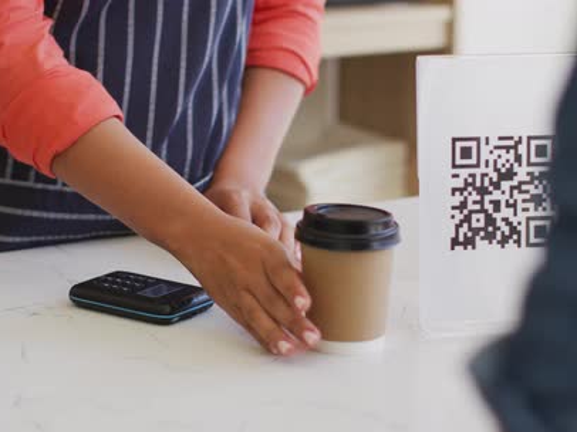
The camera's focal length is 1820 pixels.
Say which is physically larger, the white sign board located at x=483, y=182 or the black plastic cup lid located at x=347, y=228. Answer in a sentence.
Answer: Between the black plastic cup lid located at x=347, y=228 and the white sign board located at x=483, y=182, the physically larger object is the white sign board.
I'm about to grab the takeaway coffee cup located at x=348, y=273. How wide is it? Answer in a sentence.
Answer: A grasp on the takeaway coffee cup located at x=348, y=273 requires a jaw opening of about 0.08 meters.
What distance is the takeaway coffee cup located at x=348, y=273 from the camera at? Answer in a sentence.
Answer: From the lens, the takeaway coffee cup located at x=348, y=273 is about 1.58 meters away.
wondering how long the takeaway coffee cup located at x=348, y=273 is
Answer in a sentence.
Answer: The longest measurement of the takeaway coffee cup located at x=348, y=273 is around 0.13 meters.
